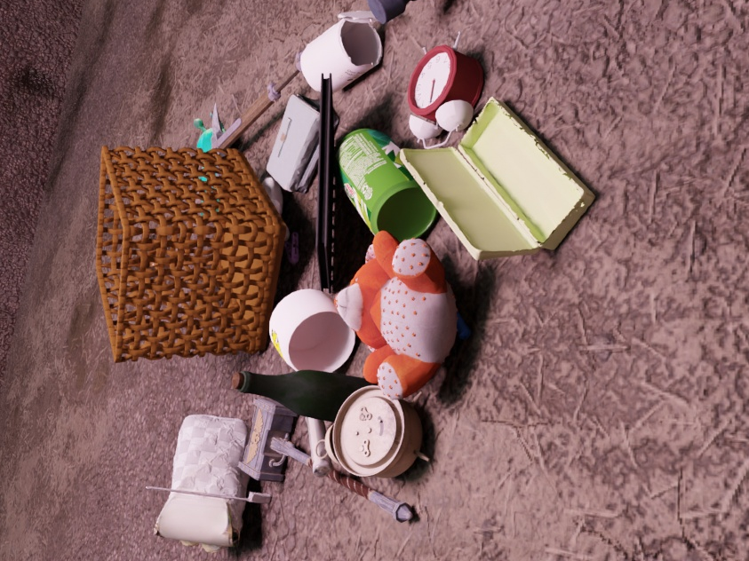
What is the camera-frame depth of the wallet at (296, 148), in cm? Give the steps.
Edge pixels: (313, 101), (284, 189)
Real span across the view: about 13.6 cm
Span in the image = sqrt((313 - 284)^2 + (189 - 101)^2) = 93 px
Focal length: about 820 px
Distance = focal length * real span / span in the image = 820 * 13.6 / 93 = 119.9 cm
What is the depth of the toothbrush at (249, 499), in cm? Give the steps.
Edge pixels: (146, 486), (270, 499)
Real span across the view: about 15.7 cm
Span in the image = sqrt((270 - 146)^2 + (499 - 486)^2) = 125 px
Distance = focal length * real span / span in the image = 820 * 15.7 / 125 = 103.0 cm
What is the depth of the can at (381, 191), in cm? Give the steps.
Edge pixels: (350, 131), (414, 237)
Real span across the view: about 14.3 cm
Span in the image = sqrt((414 - 350)^2 + (237 - 131)^2) = 124 px
Distance = focal length * real span / span in the image = 820 * 14.3 / 124 = 94.6 cm
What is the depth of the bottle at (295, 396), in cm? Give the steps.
Edge pixels: (234, 377), (370, 385)
Real span across the view: about 15.0 cm
Span in the image = sqrt((370 - 234)^2 + (385 - 377)^2) = 136 px
Distance = focal length * real span / span in the image = 820 * 15.0 / 136 = 90.4 cm
